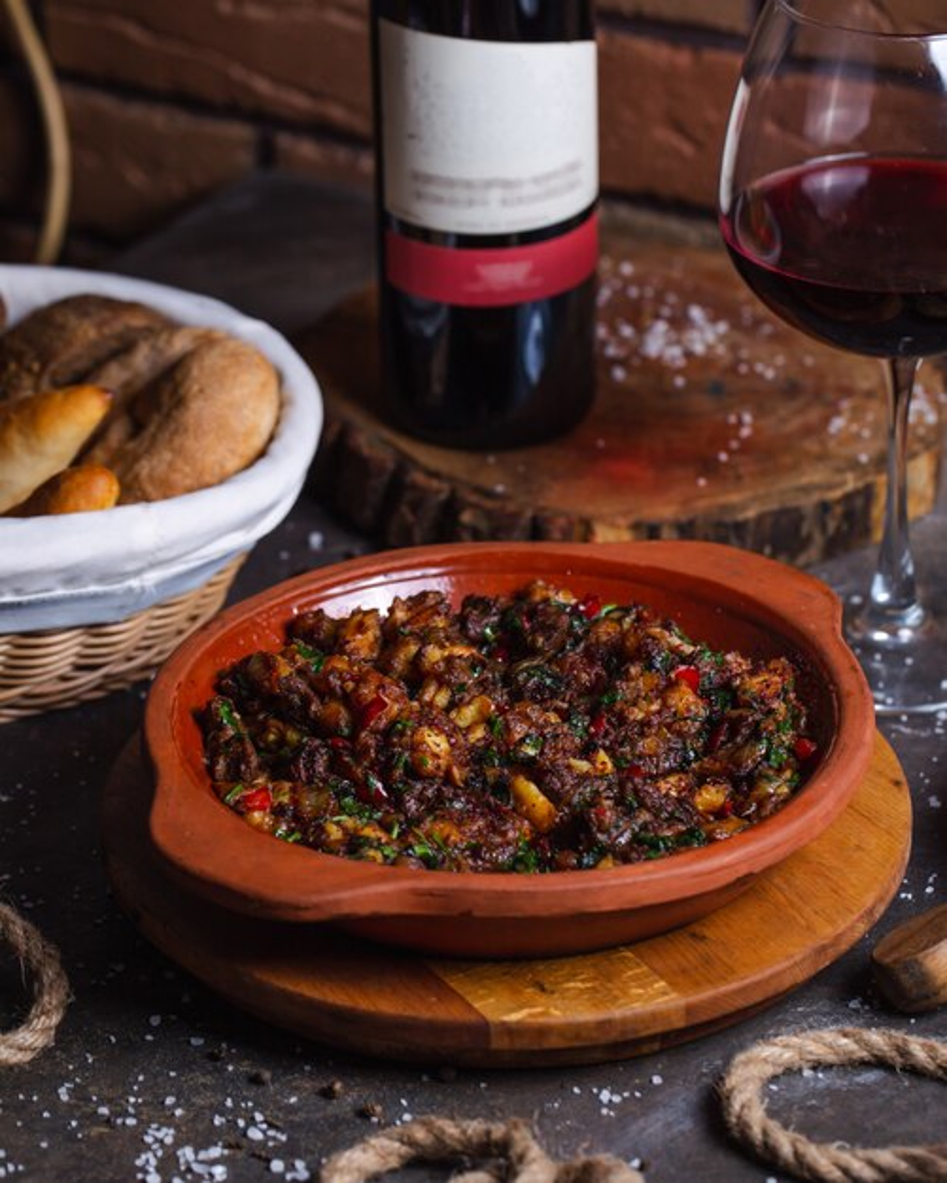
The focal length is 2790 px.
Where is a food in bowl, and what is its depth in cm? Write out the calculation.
Pixel: (503, 734)
Edges: (208, 734), (815, 745)
Size in the image = sqrt((815 - 208)^2 + (745 - 734)^2) = 607 px
Real size ≈ 17.2 cm
Depth = focal length * real size / size in the image = 2790 * 17.2 / 607 = 79.1 cm
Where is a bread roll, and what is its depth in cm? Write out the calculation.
Pixel: (195, 422)
Edges: (120, 482), (269, 363)
Size in the image = sqrt((269 - 120)^2 + (482 - 363)^2) = 191 px
Real size ≈ 6.3 cm
Depth = focal length * real size / size in the image = 2790 * 6.3 / 191 = 92.0 cm
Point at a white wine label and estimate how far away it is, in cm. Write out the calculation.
Pixel: (486, 131)
Edges: (382, 108), (598, 157)
Size in the image = sqrt((598 - 382)^2 + (157 - 108)^2) = 221 px
Real size ≈ 7.6 cm
Depth = focal length * real size / size in the image = 2790 * 7.6 / 221 = 95.9 cm
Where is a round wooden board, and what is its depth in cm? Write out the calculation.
Pixel: (528, 993)
Edges: (159, 947), (879, 913)
Size in the image = sqrt((879 - 159)^2 + (947 - 913)^2) = 721 px
Real size ≈ 19.7 cm
Depth = focal length * real size / size in the image = 2790 * 19.7 / 721 = 76.2 cm
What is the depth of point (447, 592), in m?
0.868
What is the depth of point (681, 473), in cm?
101.2
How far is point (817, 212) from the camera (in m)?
0.874
